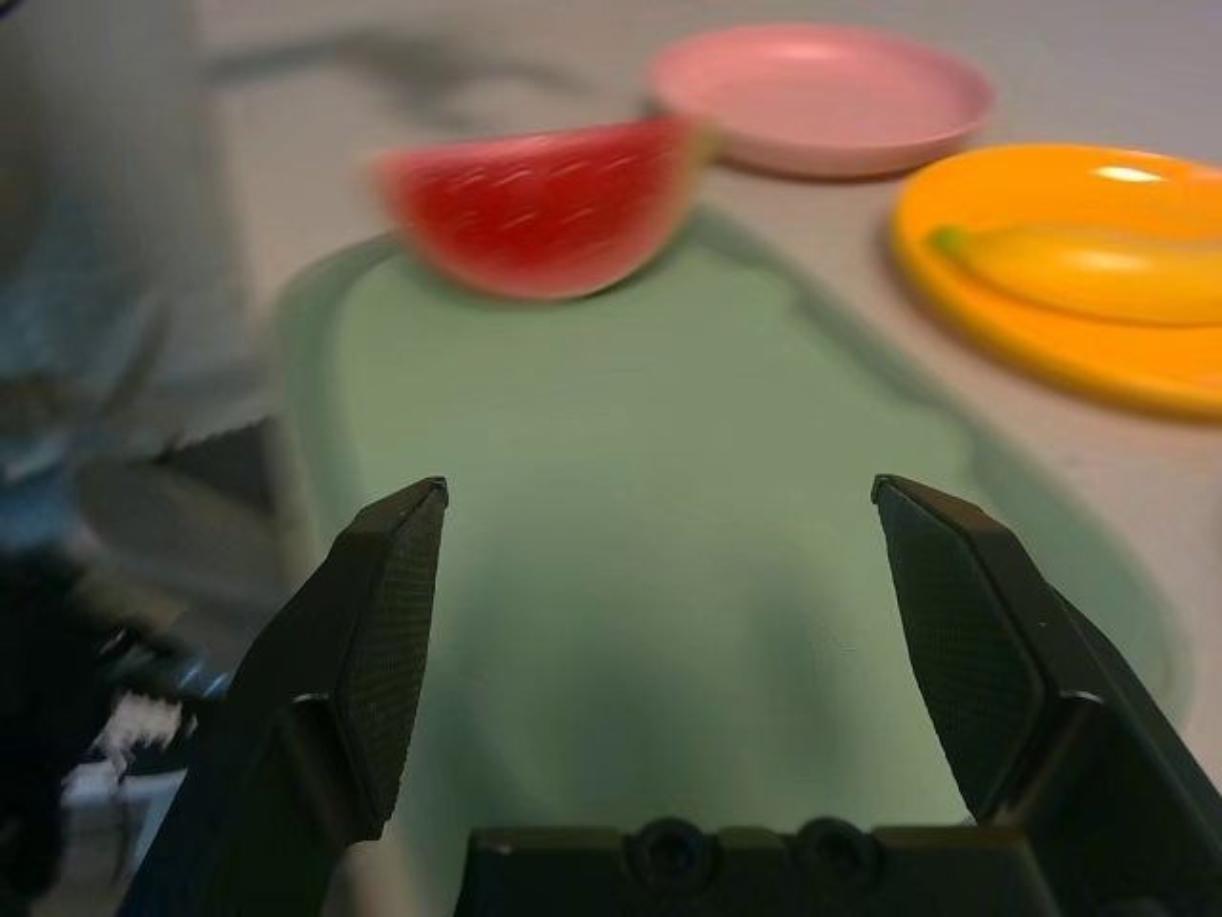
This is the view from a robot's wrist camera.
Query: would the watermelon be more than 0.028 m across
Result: Yes
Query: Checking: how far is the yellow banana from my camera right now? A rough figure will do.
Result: ~0.27 m
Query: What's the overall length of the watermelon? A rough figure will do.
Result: ~0.11 m
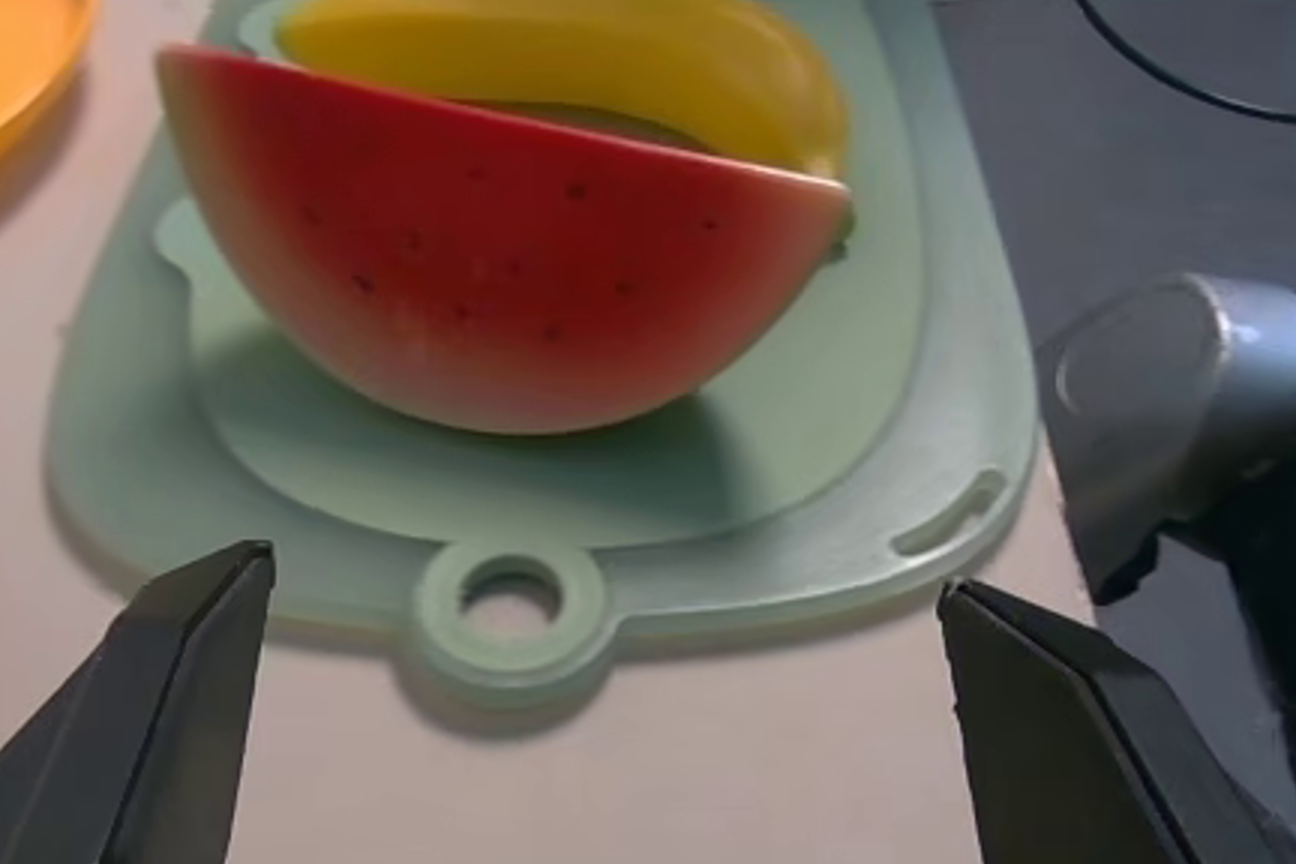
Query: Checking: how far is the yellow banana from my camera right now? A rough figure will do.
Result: ~0.30 m
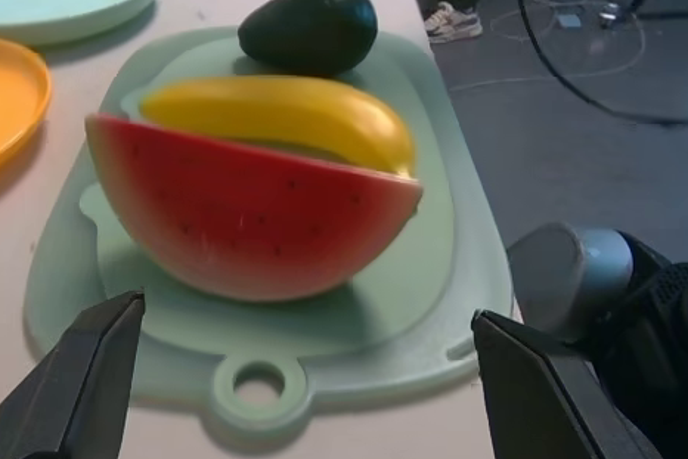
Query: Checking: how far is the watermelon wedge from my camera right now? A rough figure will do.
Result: ~0.21 m
